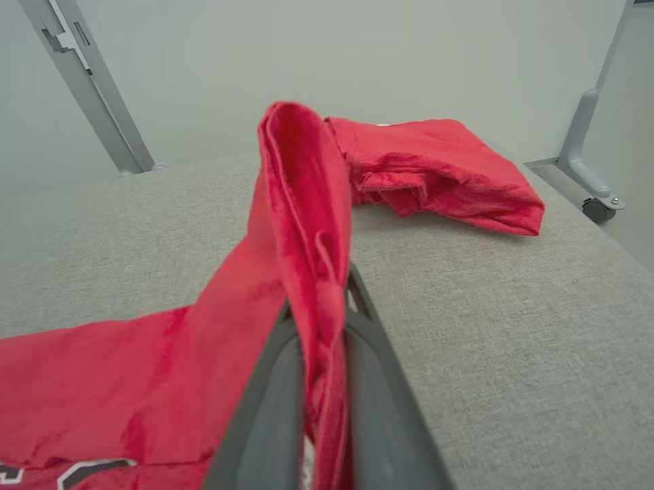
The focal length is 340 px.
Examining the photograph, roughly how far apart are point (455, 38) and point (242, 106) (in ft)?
1.357

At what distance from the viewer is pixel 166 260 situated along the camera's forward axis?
26.1 cm

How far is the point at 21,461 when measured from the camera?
15.1 cm

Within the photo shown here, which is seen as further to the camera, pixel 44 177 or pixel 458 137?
pixel 44 177

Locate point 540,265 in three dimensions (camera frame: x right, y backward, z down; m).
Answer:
(0.147, -0.236, 0.014)

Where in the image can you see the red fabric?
[304, 203]

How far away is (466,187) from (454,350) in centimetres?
11.1

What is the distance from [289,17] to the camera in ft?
1.799

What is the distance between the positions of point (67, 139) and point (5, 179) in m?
0.177

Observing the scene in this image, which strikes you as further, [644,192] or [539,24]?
[644,192]

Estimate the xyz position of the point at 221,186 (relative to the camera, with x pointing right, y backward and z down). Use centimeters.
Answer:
(-10.9, -34.3, -6.1)

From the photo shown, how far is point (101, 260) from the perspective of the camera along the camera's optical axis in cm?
26.7

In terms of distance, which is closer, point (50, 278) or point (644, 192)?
point (50, 278)

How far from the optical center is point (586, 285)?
0.734ft

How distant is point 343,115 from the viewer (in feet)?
2.226

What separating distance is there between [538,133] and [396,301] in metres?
0.775

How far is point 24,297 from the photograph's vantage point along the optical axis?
244mm

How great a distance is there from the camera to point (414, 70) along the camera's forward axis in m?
0.641
